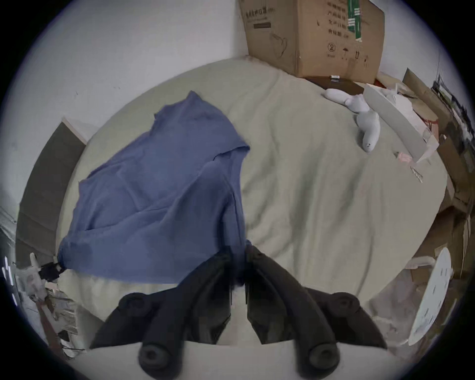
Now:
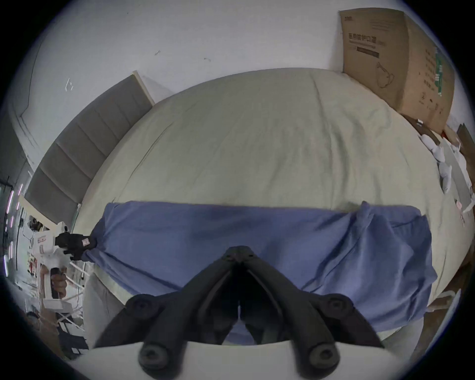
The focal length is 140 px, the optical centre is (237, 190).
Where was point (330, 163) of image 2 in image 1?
[162, 181]
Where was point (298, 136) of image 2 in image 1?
[149, 161]
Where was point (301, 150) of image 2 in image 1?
[146, 175]
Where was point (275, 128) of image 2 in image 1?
[138, 158]
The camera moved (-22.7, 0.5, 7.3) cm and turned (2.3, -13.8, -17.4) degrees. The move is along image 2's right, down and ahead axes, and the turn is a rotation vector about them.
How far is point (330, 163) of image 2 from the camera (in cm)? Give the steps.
Match in image 1: (162, 181)
Lens distortion: too large to triangulate
Depth ≈ 20.1 cm
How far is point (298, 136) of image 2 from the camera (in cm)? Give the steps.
Match in image 1: (149, 161)
Lens distortion: too large to triangulate
Depth ≈ 25.2 cm
